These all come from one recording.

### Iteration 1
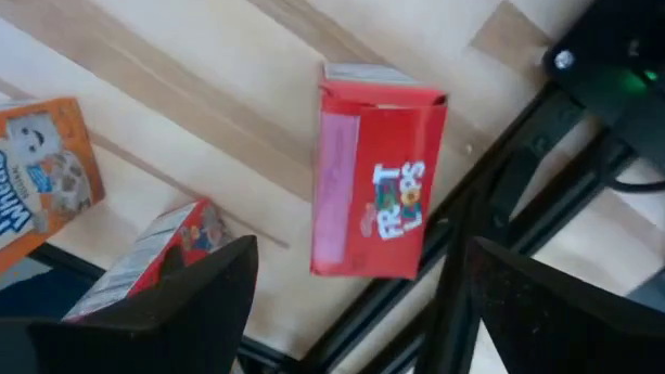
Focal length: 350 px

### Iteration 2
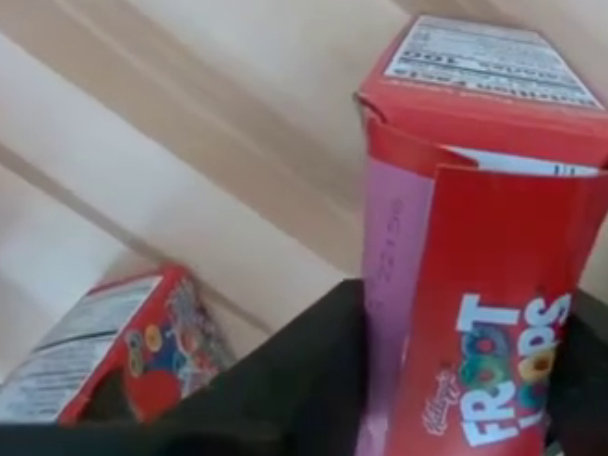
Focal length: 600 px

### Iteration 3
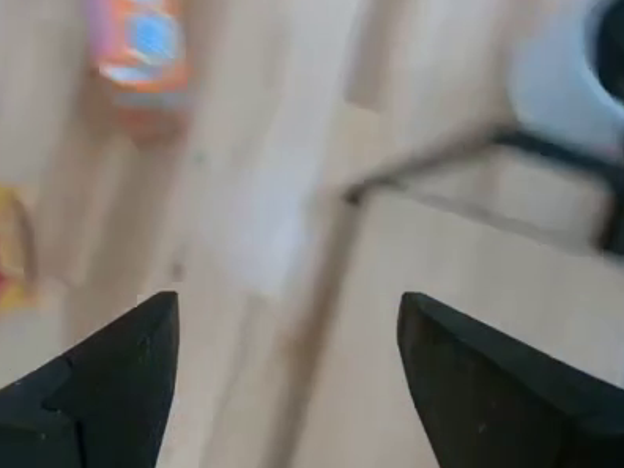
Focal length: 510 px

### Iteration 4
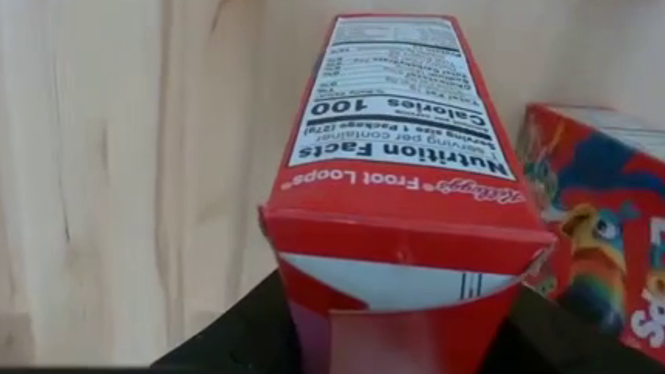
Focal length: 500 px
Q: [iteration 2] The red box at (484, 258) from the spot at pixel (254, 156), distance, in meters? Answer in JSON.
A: {"estimate_m": 0.151}
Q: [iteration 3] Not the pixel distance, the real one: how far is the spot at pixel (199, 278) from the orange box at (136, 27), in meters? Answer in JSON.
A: {"estimate_m": 0.175}
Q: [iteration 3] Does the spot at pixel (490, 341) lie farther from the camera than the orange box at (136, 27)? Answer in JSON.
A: {"estimate": false}
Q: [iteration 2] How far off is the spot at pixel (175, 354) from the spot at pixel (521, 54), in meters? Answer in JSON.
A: {"estimate_m": 0.157}
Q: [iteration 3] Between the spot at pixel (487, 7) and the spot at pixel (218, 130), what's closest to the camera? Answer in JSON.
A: {"estimate": "spot at pixel (218, 130)"}
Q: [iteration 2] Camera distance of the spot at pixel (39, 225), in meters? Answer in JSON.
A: {"estimate_m": 0.248}
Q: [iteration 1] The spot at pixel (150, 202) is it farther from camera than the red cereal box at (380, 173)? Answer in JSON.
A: {"estimate": true}
